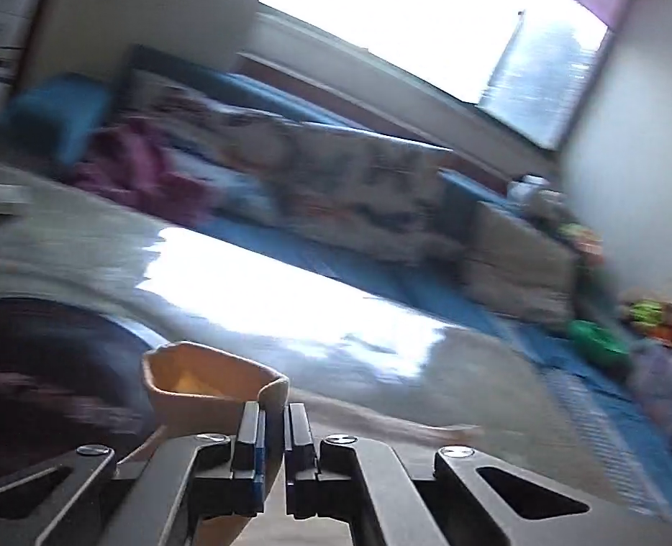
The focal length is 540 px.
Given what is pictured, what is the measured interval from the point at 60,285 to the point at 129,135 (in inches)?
46.87

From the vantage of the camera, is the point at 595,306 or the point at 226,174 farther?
the point at 595,306

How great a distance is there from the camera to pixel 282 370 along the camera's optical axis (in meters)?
0.482

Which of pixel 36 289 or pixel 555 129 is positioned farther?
pixel 555 129

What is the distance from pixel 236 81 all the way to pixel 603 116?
2.267 metres

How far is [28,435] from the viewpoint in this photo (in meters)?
0.281

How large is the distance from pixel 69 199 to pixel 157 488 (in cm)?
57.4

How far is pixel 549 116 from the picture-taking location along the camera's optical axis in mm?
3157

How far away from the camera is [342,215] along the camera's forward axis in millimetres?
1989

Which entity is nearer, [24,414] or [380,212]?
[24,414]

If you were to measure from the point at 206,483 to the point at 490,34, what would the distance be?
3.241 m

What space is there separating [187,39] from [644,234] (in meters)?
2.336

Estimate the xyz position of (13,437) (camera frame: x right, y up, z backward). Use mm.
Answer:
(-194, -101, -273)

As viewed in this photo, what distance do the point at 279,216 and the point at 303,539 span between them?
5.200 ft

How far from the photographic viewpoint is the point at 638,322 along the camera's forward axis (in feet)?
7.197

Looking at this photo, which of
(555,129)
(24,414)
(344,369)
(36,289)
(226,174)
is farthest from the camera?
(555,129)

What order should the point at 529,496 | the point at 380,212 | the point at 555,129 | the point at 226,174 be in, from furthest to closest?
the point at 555,129 > the point at 380,212 > the point at 226,174 > the point at 529,496

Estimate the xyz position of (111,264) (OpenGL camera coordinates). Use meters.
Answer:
(-0.221, 0.009, -0.497)

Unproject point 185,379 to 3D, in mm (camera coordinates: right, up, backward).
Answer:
(-51, -37, -177)

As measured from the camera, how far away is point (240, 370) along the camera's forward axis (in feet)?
0.572

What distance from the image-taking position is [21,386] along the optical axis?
0.311 meters

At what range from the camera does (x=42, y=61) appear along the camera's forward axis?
1723 mm

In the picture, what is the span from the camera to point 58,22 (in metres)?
1.679
